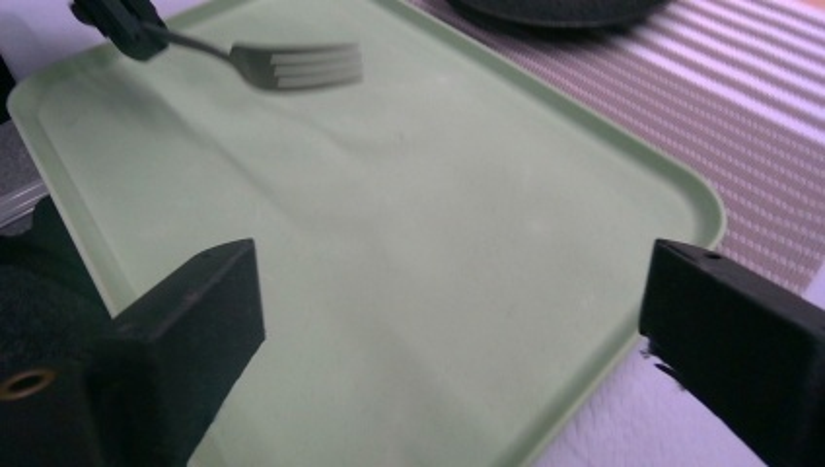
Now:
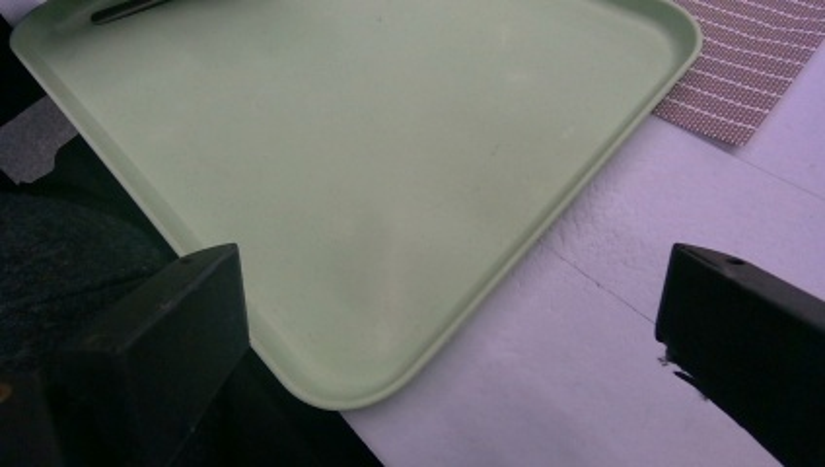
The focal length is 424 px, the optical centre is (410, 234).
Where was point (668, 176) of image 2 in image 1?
hidden
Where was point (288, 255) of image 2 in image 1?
[278, 409]
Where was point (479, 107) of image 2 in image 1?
[497, 256]
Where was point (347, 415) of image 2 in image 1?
out of view
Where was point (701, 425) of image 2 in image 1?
out of view
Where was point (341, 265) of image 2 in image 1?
[335, 430]
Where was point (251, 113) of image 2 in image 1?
[256, 224]
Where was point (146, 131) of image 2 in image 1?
[139, 226]
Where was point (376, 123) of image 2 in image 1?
[388, 258]
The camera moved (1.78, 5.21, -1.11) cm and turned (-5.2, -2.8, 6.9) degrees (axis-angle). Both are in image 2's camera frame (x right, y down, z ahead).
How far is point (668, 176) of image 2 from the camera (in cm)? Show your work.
In image 1: hidden, so can't triangulate
Depth by eye: about 19.3 cm
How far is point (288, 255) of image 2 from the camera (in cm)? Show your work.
In image 1: (278, 409)
Lens distortion: small
With the camera's turn undone = (278, 409) rotated by (5.2, 2.8, -6.9) degrees = (323, 376)
Shift in y = 376 - 255 = 121 px
Pixels from centre = 376 - 234 = 142 px
Depth = (focal length * move down - pixels from centre * move ahead) / shift = (424 * 5.21 - 142 * (-1.11)) / 121 = (2209.04 - (-157.62)) / 121 = 2366.66 / 121 = 19.6 cm
